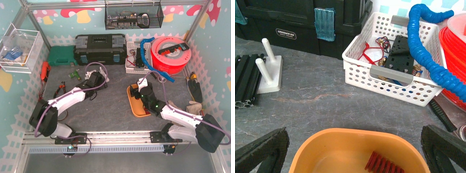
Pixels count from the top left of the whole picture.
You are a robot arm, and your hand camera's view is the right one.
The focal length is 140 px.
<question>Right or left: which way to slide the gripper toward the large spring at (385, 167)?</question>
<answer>Right.</answer>
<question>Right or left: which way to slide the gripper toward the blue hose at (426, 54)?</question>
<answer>Right.</answer>
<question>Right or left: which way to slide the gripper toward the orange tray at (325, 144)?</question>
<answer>Left.</answer>
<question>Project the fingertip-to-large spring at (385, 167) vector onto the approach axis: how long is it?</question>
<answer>5.6 cm.</answer>
